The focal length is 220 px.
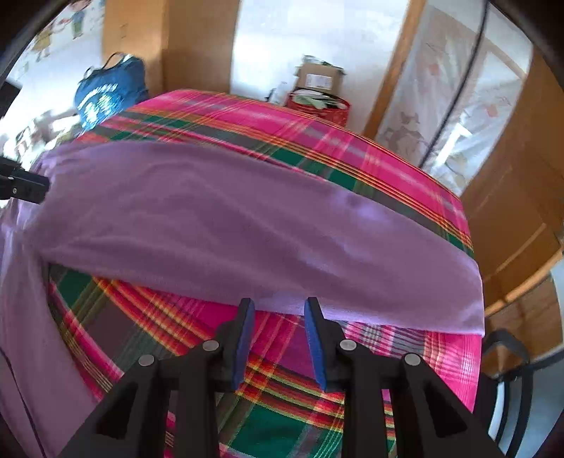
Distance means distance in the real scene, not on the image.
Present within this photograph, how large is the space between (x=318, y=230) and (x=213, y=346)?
0.14 metres

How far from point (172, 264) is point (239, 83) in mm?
1474

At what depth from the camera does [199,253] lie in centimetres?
16.1

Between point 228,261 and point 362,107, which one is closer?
point 228,261

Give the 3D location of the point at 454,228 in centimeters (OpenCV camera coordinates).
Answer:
(27.0, -2.8, 25.6)

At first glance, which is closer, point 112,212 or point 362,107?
point 112,212

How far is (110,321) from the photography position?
11.6 cm

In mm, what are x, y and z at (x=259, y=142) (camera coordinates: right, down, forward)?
(-29, -147, 278)

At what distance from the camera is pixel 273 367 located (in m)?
0.12

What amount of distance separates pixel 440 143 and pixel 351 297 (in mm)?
1492

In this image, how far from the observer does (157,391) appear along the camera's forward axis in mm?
54

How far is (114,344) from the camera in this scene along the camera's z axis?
0.354 feet

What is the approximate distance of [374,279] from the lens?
0.17 metres

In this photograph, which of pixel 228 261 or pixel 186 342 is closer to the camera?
pixel 186 342

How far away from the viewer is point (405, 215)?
0.24 m

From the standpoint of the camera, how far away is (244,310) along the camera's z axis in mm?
104

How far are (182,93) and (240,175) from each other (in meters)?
0.41

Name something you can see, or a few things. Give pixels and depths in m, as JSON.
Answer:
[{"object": "bare plaid cloth", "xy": [282, 405], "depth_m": 0.110}, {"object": "plaid-covered tabletop", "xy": [405, 169], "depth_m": 0.325}]
